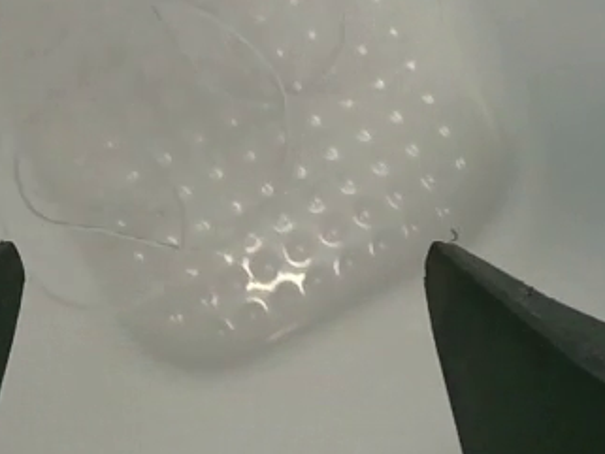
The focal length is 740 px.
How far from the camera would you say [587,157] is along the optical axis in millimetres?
303

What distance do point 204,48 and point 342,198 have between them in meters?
0.10

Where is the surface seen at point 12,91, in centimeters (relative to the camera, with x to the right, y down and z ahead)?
(-13.7, -6.4, 33.5)

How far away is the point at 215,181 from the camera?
34.8 cm

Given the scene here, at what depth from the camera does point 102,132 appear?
13.42 inches

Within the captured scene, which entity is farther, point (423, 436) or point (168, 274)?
point (168, 274)

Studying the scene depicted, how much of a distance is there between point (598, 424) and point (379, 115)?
27.5 cm

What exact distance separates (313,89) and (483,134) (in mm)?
82

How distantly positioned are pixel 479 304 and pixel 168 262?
0.803 feet

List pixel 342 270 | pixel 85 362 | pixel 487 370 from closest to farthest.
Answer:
1. pixel 487 370
2. pixel 85 362
3. pixel 342 270

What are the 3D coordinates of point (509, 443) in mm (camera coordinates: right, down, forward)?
(30, 31, 113)

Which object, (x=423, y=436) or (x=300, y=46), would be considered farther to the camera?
(x=300, y=46)

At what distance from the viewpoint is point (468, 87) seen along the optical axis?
35.1 cm

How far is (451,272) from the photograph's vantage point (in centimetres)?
13.9

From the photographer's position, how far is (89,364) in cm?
33.6

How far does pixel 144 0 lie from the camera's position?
0.34m

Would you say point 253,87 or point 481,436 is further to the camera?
point 253,87

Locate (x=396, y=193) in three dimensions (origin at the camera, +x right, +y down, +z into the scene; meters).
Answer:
(0.044, -0.017, 0.356)

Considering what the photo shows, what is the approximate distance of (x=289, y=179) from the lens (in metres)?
0.35

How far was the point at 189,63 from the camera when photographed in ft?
1.12

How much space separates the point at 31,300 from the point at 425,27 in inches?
8.98

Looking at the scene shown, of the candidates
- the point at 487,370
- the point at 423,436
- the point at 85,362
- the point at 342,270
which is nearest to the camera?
the point at 487,370

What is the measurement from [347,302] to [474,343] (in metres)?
0.23
